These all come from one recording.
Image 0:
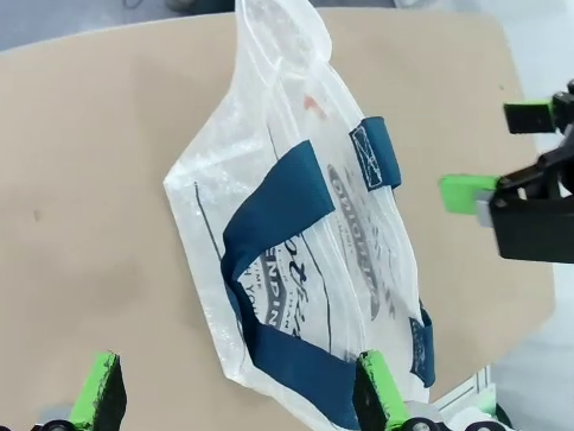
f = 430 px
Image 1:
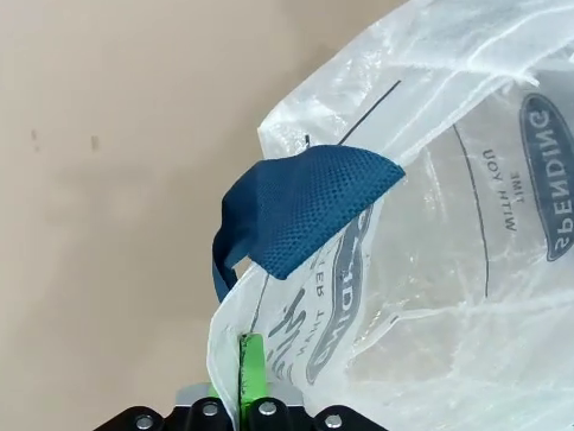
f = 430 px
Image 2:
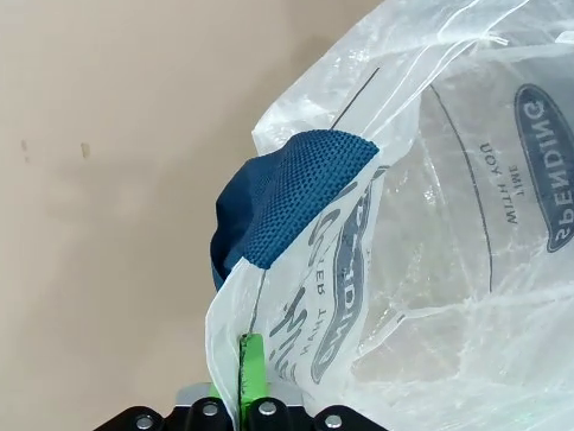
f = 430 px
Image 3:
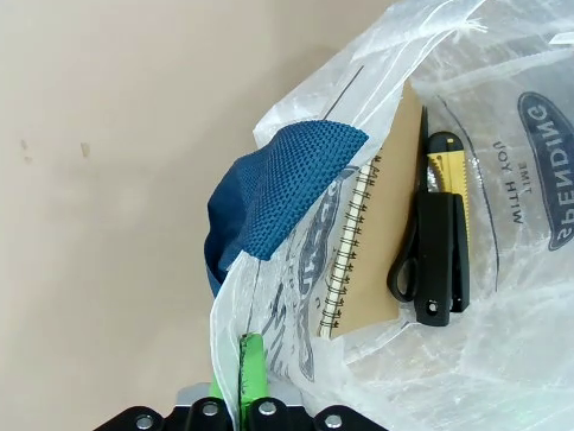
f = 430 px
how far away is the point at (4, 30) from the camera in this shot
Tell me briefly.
The camera is 331 millimeters from the point at (4, 30).
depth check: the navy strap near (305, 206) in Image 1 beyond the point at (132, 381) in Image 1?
no
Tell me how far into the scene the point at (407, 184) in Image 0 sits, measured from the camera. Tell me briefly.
600 millimeters.
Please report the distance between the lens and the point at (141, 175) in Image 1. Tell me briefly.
Depth: 371 millimeters.
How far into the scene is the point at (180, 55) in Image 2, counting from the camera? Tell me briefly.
That's 371 millimeters.
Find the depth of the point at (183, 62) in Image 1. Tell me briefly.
Estimated at 380 millimeters.
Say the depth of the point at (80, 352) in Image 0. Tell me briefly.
Depth: 414 millimeters.
